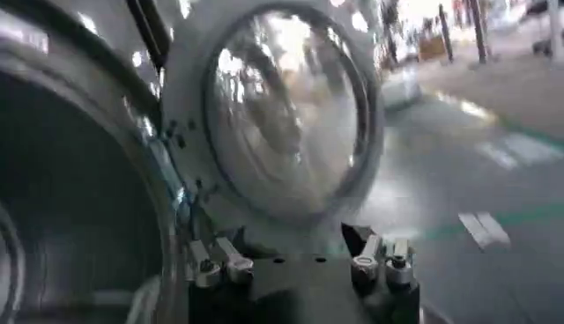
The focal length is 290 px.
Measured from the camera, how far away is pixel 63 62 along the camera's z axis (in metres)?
0.351

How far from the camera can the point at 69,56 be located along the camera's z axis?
0.355 m

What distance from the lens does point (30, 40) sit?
32.9 cm

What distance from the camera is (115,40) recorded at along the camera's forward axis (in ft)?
1.466

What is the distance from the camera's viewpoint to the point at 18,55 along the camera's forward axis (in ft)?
1.055

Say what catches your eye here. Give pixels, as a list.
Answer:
- open door (282, 114)

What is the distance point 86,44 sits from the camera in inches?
14.43
